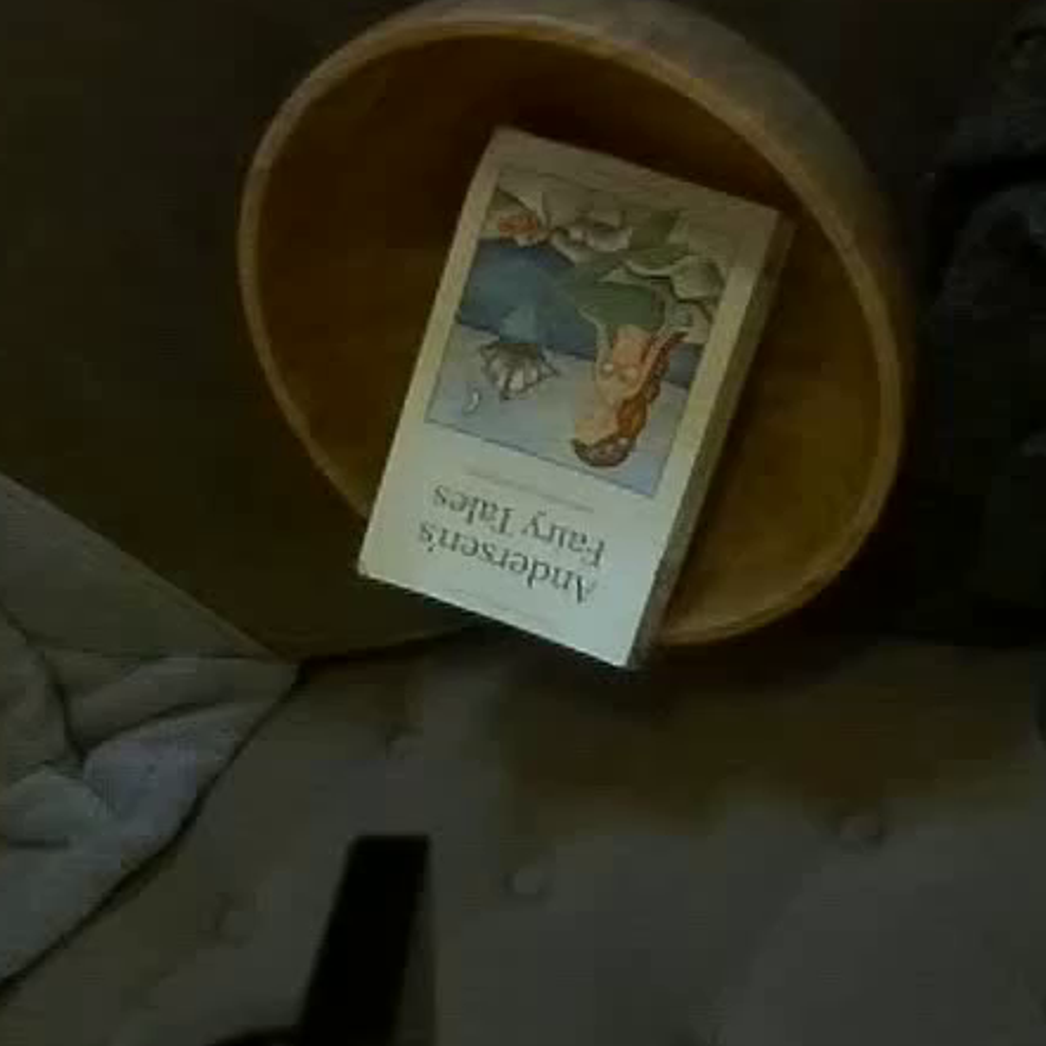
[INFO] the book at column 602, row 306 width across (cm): 13.1
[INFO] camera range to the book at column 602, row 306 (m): 0.702
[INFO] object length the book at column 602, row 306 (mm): 190
